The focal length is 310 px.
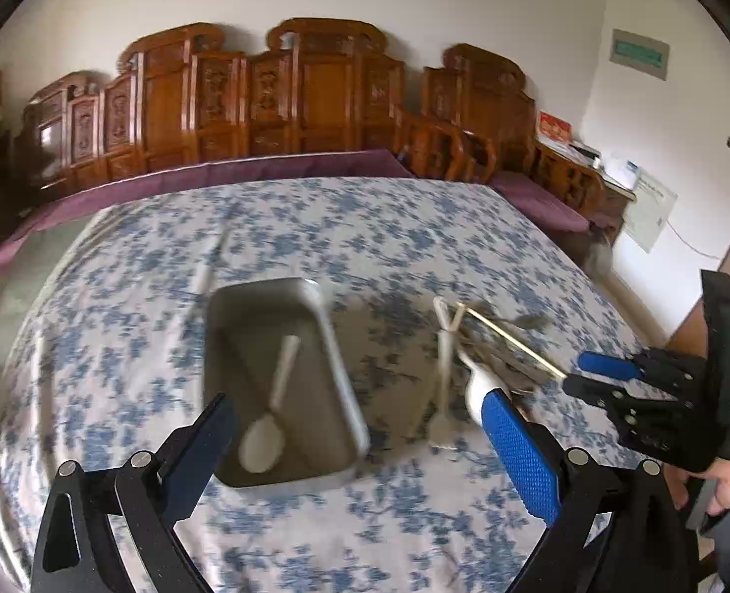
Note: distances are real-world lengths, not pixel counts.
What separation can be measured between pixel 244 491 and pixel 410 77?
61.66 inches

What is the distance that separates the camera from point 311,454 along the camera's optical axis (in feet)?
0.77

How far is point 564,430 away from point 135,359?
1.642 feet

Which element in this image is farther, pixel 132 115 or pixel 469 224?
pixel 132 115

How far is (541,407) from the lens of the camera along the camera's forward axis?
29.1 cm

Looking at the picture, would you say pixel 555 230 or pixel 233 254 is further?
pixel 555 230

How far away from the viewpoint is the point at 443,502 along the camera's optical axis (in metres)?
0.21

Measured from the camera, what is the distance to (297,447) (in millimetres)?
239

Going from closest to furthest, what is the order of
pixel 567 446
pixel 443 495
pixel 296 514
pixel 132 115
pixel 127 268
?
1. pixel 296 514
2. pixel 443 495
3. pixel 567 446
4. pixel 127 268
5. pixel 132 115

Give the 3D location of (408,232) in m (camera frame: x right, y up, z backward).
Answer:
(0.078, 0.115, -0.532)

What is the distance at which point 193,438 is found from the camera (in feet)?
0.25

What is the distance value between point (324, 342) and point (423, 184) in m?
0.56

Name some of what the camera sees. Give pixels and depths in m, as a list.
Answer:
- grey tray [333,348]: 0.265 m
- blue-flowered tablecloth [311,229]: 0.502 m

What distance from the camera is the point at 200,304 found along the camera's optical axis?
0.35m

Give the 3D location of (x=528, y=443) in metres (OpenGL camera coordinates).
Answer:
(0.051, -0.045, -0.076)

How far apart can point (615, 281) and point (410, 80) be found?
5.461ft

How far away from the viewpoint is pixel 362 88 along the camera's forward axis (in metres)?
1.10

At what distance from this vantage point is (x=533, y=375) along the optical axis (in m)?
0.32
